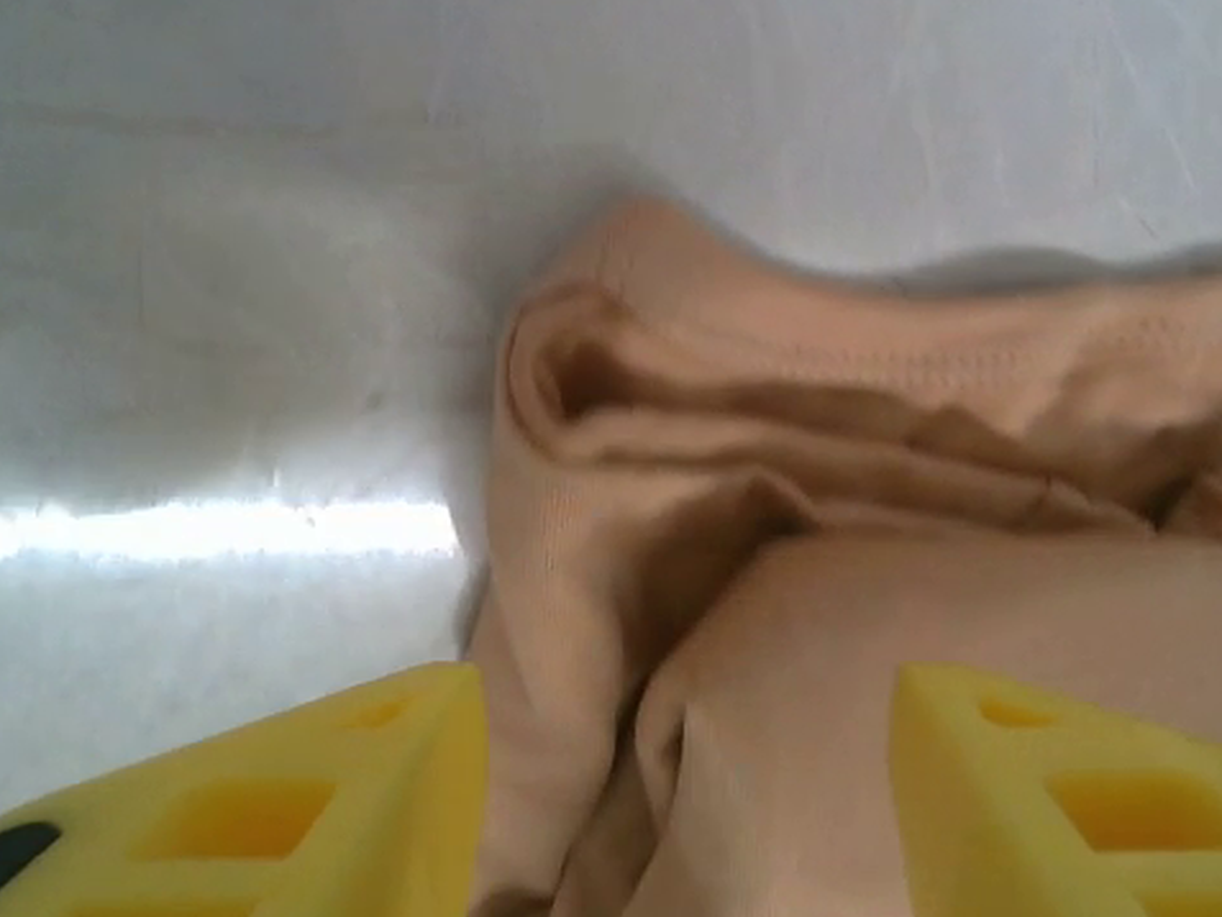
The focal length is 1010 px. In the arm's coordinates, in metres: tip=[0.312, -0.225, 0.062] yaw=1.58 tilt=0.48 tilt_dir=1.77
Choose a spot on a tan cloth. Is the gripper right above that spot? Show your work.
Tan cloth: pixel (777, 487)
Where the gripper would land: (572, 561)
Error right in the image ~ 0.029 m
Error up in the image ~ 0.001 m
Image right, in the arm's axes = (cos(yaw), sin(yaw)) = (cos(1.58), sin(1.58)) = (-0.009, 1.000)
Image up, in the arm's axes = (-sin(yaw), cos(yaw)) = (-1.000, -0.009)
Move = error right * image right + error up * image up = 0.029 * (-0.009, 1.000) + 0.001 * (-1.000, -0.009) = (-0.001, 0.029) m
Target = tip + move = (0.312, -0.225) + (-0.001, 0.029) = (0.311, -0.196) m
Distance to move = sqrt((-0.001)**2 + 0.029**2) = 0.029 m
Lined up (within 0.02 m)? 0.029 >= 0.02, so no
